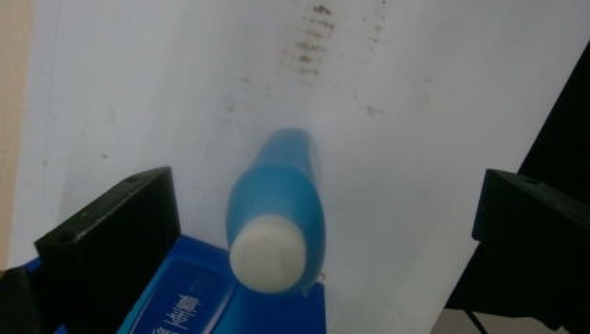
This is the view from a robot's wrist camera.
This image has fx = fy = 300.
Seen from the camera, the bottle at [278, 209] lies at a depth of 134 mm.
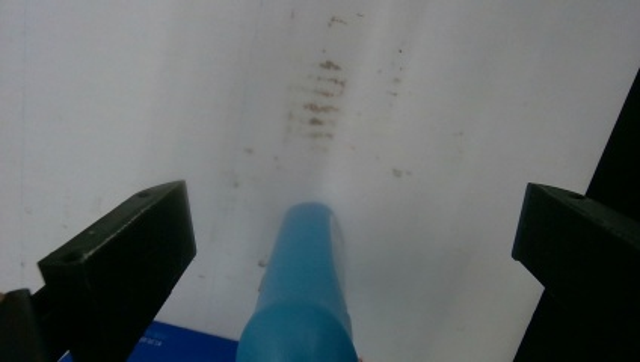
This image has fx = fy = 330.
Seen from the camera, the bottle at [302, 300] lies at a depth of 139 mm.
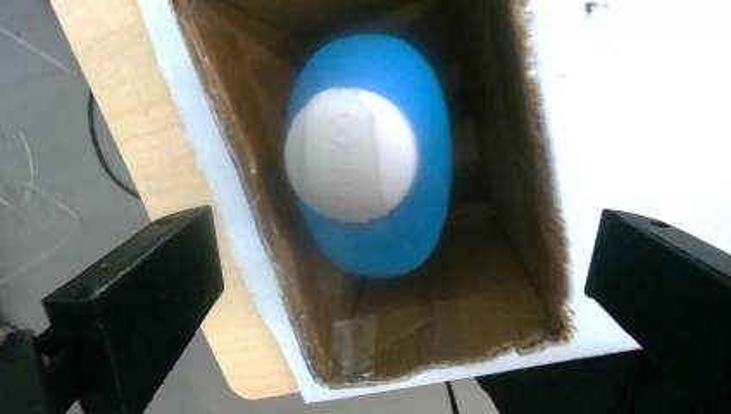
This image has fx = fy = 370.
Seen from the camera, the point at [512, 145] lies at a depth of 138 mm.
